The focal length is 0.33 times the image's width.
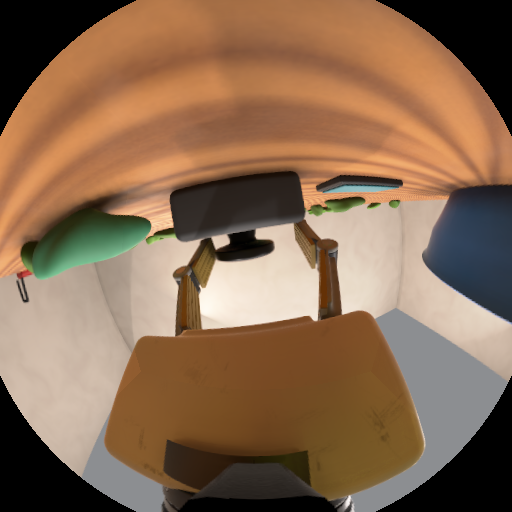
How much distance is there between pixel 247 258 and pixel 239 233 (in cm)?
2.8

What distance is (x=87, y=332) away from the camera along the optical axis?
1.24 m

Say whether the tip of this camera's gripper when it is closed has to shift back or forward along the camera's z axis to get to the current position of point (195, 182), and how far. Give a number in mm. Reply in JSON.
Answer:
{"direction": "back", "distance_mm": 55}

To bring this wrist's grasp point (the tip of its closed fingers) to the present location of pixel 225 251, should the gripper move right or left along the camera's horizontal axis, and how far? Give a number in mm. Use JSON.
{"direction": "left", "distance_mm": 26}

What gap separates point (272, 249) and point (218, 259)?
0.179ft

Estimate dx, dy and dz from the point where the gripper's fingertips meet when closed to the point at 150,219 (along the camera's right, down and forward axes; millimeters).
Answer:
(-172, -48, 67)

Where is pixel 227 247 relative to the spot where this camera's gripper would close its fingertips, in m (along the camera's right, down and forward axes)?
(-0.026, 0.003, -0.004)

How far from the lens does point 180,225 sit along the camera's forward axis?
12.1 centimetres

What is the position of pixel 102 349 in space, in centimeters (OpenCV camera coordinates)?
(-211.1, 128.6, 140.0)

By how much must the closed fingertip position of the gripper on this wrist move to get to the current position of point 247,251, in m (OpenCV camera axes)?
(-0.005, 0.008, -0.019)

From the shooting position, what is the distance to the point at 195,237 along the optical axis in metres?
0.13

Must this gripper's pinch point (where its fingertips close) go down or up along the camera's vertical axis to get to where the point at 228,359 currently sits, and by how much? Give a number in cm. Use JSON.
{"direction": "down", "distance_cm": 4.3}

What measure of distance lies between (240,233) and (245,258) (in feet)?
0.09

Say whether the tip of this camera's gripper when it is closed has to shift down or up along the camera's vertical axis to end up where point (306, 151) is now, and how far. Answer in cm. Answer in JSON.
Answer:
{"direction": "up", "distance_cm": 5.2}

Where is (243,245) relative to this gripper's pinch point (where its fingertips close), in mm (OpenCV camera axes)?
(-10, 2, -10)

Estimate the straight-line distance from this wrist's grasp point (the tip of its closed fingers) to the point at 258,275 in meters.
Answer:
1.80

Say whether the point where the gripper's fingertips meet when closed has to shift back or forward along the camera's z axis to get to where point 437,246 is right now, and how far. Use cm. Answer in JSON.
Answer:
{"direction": "forward", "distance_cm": 3.0}

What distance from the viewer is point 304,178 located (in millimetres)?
163

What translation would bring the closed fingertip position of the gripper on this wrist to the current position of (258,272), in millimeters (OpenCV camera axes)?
(31, 202, 1783)

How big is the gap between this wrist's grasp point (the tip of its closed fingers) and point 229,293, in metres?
1.88
